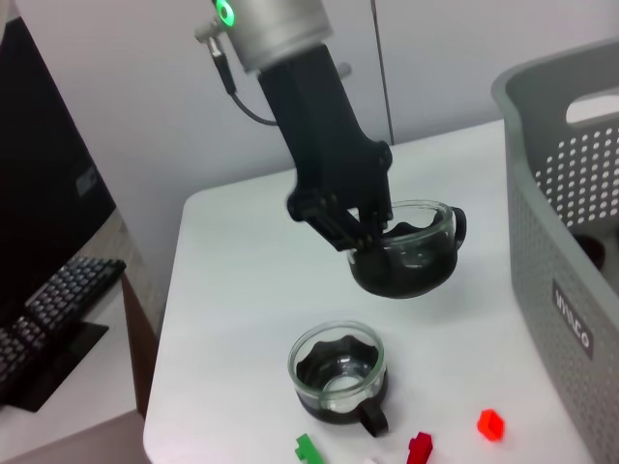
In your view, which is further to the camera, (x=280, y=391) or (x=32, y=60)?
(x=32, y=60)

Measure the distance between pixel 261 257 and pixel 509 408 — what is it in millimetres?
311

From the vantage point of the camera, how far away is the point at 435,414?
444 millimetres

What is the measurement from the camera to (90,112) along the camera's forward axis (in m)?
0.76

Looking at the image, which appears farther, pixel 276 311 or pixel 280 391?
pixel 276 311

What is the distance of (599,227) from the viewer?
0.55m

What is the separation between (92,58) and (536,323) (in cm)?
58.4

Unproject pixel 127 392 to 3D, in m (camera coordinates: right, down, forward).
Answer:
(-0.255, 0.213, 0.802)

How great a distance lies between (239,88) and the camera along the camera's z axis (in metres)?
0.74

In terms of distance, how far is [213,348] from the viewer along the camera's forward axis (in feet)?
1.81

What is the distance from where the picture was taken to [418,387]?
46.7 centimetres

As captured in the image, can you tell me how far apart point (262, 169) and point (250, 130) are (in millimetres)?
63

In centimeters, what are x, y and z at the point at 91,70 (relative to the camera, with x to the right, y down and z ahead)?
(-27.3, -20.3, 72.2)

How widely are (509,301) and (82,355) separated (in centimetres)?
64.5

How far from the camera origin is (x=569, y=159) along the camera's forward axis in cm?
50.7

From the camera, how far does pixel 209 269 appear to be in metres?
0.65

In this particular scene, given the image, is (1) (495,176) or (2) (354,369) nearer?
(2) (354,369)

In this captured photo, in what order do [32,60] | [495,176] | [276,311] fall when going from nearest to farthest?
1. [276,311]
2. [495,176]
3. [32,60]

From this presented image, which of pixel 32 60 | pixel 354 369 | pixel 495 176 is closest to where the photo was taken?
pixel 354 369

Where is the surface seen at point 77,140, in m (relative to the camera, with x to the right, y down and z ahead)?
(-0.363, -0.146, 0.904)

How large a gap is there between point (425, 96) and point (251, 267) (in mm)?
329

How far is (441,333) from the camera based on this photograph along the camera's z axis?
50.3cm

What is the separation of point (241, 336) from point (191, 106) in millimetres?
342
